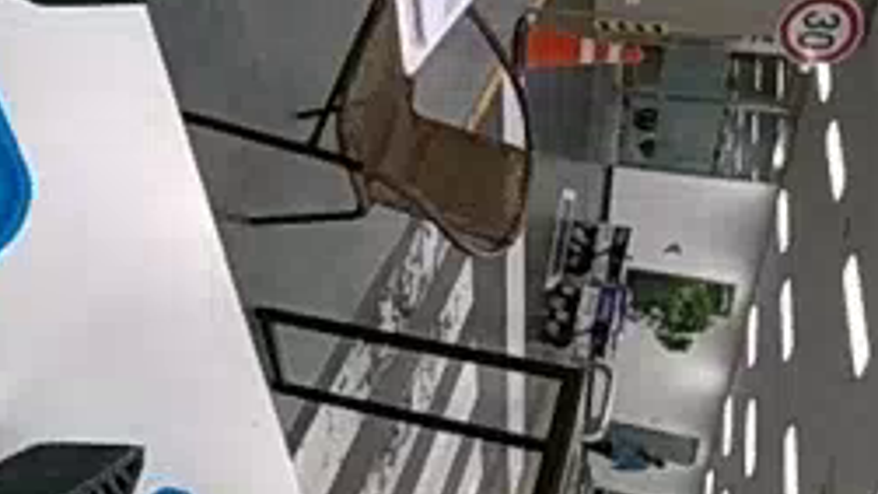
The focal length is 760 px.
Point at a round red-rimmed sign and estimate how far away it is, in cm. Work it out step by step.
Position in the image: (823, 26)
Endpoints: (781, 28), (865, 28)
Size in pixels = 865 - 781 = 84 px
True size: about 46.7 cm
Depth = focal length * true size / size in pixels = 760 * 46.7 / 84 = 422.5 cm
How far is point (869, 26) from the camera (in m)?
7.250
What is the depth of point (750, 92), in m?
9.318
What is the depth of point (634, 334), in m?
9.287
